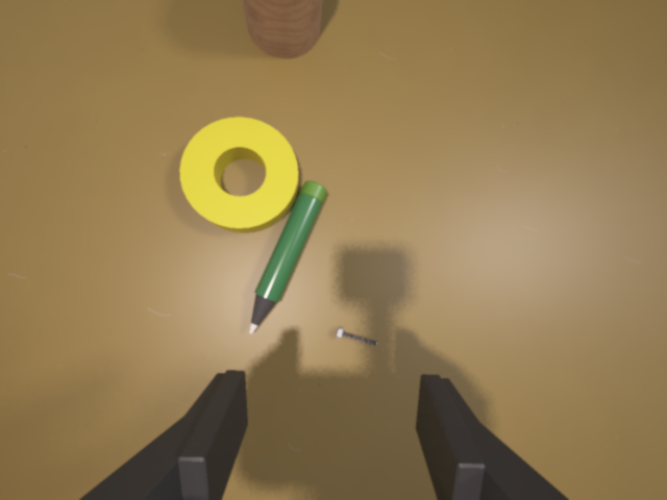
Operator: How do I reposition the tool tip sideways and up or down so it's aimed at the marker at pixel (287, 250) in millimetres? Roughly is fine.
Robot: left: 29 mm and up: 22 mm
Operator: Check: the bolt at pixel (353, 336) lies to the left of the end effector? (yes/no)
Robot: no
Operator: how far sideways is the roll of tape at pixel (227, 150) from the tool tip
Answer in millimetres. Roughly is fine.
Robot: left: 67 mm
